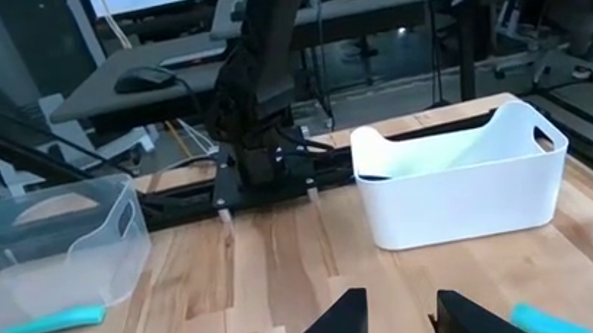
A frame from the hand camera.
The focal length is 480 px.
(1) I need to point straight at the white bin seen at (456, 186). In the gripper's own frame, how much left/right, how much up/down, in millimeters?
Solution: right by 72 millimeters, then down by 61 millimeters
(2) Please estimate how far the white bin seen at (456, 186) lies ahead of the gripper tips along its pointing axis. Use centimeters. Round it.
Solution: about 31 centimeters
